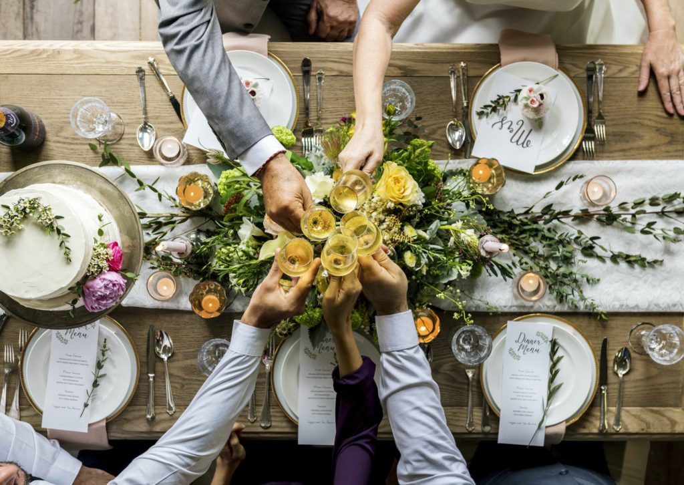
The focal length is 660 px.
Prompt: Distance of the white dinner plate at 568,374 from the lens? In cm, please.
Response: 142.2 cm

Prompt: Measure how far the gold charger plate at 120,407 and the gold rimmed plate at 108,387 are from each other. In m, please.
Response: 0.051 m

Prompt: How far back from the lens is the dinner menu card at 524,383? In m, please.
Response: 1.412 m

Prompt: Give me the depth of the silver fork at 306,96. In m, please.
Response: 1.456 m

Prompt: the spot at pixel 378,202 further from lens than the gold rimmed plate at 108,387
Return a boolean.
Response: false

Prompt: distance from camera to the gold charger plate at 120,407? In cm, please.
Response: 142.2 cm

